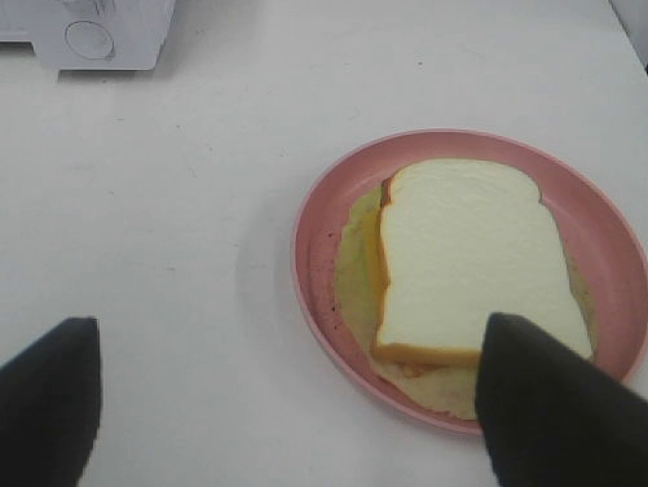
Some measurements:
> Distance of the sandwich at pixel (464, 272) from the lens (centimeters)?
Roughly 35.9 centimeters
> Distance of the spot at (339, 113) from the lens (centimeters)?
Roughly 50.6 centimeters
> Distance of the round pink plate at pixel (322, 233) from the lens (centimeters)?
Roughly 42.4 centimeters
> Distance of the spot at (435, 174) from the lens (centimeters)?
Roughly 39.9 centimeters
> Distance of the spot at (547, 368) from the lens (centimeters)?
Roughly 9.9 centimeters
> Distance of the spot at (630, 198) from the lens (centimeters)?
Roughly 46.0 centimeters
